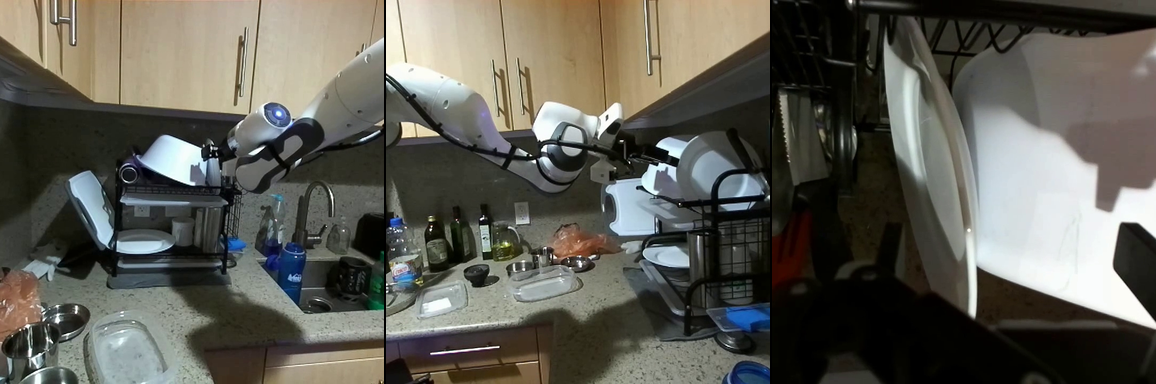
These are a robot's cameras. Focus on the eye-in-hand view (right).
pixel <1033, 218> depth from viewpoint (cm)	21.7
depth reading for pixel <1037, 238> (cm)	21.7
pixel <1104, 211> depth (cm)	19.9
depth at pixel <1031, 91> (cm)	21.2
camera depth of pixel <1109, 282> (cm)	20.5
pixel <1144, 48> depth estimate (cm)	17.9
pixel <867, 87> distance from lens (cm)	40.7
dist pixel <1037, 238> to pixel <867, 87> (cm)	27.3
